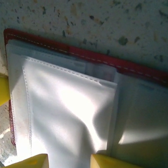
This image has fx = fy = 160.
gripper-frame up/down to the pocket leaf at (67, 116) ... Up by 2.3cm
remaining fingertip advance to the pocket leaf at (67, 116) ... 1.2cm
